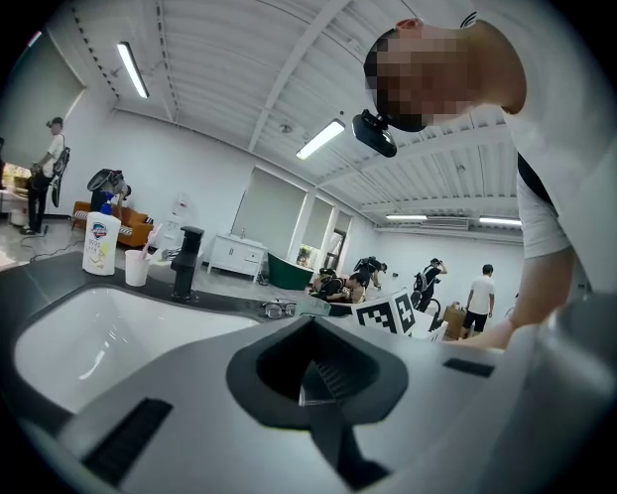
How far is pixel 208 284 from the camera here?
2.11 m

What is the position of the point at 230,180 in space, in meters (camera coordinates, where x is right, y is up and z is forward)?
(-1.746, 1.498, 2.965)

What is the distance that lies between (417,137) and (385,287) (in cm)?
445.0

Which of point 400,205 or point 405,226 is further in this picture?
point 405,226

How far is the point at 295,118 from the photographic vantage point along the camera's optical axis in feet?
6.32

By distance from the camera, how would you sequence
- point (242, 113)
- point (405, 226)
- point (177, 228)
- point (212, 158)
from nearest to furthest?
point (242, 113) < point (177, 228) < point (212, 158) < point (405, 226)

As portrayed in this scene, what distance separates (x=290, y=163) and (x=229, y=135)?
4.968 feet

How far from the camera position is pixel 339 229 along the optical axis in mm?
4674

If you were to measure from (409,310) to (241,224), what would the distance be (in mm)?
3579

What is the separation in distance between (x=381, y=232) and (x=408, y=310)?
5.52m

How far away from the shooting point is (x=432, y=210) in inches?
126.40

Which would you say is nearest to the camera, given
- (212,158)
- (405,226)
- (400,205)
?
(212,158)

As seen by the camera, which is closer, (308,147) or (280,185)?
(308,147)

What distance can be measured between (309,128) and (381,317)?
280.2cm

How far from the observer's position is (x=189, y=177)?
248.9 centimetres

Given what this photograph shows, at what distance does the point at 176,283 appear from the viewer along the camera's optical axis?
298 mm

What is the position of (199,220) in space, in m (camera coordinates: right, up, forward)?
(-2.309, 0.555, 2.755)

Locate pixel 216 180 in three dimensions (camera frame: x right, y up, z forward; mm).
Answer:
(-2005, 1458, 2807)

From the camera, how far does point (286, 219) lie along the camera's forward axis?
383.0cm

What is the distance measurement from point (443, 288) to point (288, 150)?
5.24 metres

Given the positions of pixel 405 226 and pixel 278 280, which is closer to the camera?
pixel 278 280

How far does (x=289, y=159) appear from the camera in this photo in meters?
3.21

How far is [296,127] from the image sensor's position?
211.5 cm
